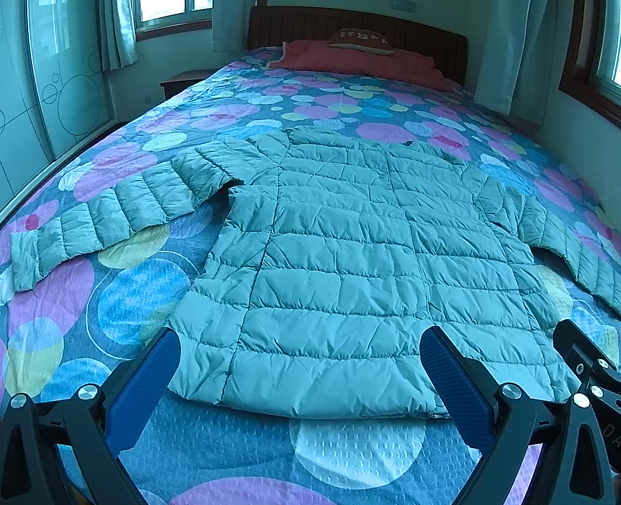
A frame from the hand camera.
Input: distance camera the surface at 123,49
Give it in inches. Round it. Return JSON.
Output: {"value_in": 57}
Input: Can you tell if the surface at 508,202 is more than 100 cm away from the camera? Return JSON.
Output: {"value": false}
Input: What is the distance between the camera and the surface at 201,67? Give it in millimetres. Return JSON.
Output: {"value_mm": 1708}
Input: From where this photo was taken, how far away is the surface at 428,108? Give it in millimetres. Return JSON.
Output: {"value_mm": 891}
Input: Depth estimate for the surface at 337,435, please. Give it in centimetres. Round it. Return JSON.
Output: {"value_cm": 18}
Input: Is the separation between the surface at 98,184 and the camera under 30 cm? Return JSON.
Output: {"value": false}
